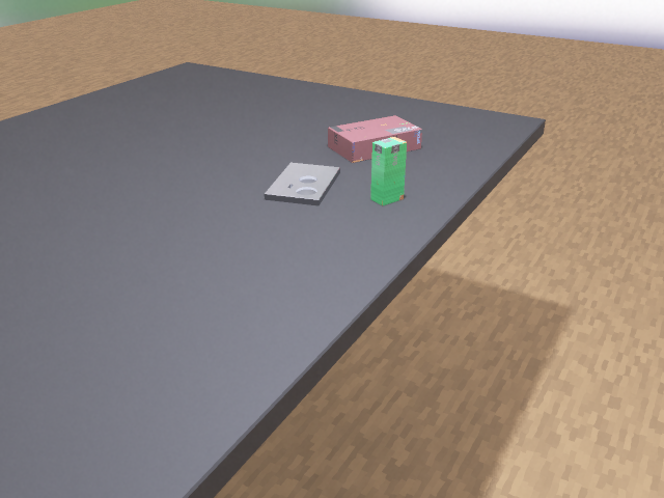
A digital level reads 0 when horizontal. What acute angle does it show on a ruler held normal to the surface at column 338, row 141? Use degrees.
1 degree
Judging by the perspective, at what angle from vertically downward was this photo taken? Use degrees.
61 degrees
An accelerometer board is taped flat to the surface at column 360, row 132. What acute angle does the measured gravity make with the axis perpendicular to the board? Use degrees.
0 degrees
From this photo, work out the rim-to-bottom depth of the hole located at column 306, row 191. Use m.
0.003 m
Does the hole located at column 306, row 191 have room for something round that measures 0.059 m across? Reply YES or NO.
NO
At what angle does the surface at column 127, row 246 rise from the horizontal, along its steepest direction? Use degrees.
0 degrees
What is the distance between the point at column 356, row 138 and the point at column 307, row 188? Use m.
0.147 m
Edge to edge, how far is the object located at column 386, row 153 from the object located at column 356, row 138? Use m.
0.122 m
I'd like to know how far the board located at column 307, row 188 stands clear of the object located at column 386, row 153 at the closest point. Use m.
0.063 m
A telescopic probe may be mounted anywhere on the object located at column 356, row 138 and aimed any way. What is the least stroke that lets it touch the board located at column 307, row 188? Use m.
0.043 m
